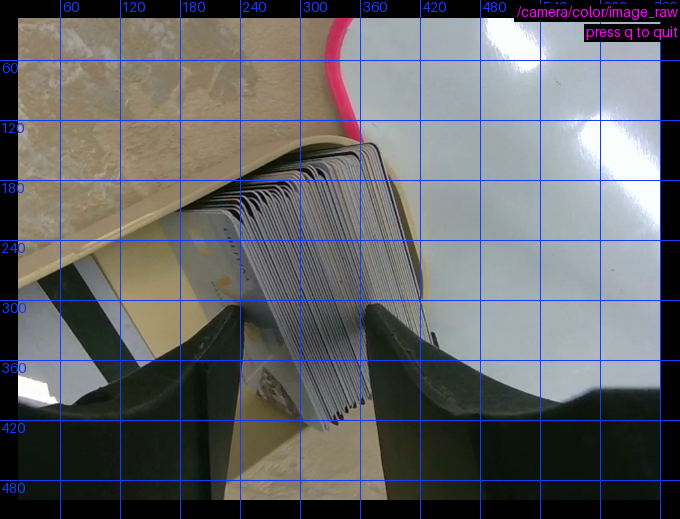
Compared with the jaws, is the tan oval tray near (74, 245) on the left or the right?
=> Left
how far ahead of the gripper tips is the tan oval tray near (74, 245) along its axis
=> Approx. 1.1 cm
